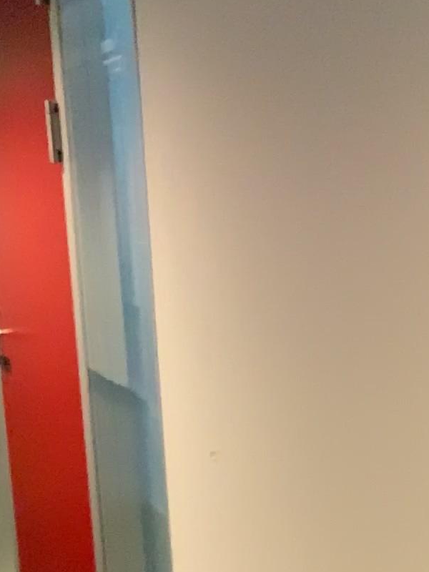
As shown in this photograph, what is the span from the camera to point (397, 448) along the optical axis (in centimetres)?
120

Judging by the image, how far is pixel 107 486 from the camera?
2.43 m

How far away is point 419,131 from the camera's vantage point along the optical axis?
3.64 feet

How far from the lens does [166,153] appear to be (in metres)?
1.78

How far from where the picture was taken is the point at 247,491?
160 centimetres

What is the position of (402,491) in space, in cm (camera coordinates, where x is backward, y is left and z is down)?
(-119, -19, 21)

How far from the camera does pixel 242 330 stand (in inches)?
61.6

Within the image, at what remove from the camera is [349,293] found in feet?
4.18

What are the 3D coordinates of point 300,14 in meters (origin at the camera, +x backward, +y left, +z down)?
(-1.31, -0.09, -0.30)

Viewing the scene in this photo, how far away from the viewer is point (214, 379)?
5.53 feet

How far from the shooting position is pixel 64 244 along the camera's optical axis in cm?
256
